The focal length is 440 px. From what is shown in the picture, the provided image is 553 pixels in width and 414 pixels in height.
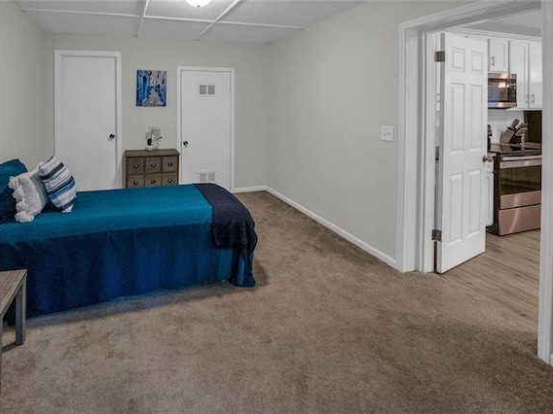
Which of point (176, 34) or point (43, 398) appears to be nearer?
point (43, 398)

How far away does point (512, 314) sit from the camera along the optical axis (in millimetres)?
2897

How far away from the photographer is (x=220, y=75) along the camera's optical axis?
6.48 metres

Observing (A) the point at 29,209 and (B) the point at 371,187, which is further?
(B) the point at 371,187

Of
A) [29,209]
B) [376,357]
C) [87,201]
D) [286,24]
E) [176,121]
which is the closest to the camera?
[376,357]

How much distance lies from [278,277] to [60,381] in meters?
1.76

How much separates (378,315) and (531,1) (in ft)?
6.68

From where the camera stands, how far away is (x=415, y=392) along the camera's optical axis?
208 centimetres

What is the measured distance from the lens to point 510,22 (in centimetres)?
441

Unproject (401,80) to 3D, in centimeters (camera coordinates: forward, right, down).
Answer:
(345, 98, -99)

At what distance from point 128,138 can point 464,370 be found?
5.18 m

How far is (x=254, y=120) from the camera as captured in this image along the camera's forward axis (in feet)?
22.2

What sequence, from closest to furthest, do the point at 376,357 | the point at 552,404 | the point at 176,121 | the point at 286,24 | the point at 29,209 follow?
the point at 552,404, the point at 376,357, the point at 29,209, the point at 286,24, the point at 176,121

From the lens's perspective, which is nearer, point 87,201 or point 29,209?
point 29,209

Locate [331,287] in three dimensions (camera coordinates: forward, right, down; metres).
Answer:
(3.36, 0.42, 0.61)

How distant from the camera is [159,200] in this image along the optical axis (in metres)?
3.47

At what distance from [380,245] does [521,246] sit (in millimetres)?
1556

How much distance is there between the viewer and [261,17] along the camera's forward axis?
15.5 feet

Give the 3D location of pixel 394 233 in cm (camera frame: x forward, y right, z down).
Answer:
(371, 99, 22)

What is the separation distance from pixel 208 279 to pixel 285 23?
124 inches

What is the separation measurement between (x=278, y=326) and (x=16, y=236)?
5.54 ft

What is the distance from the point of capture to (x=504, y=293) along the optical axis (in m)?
3.23

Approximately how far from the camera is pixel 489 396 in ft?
6.68
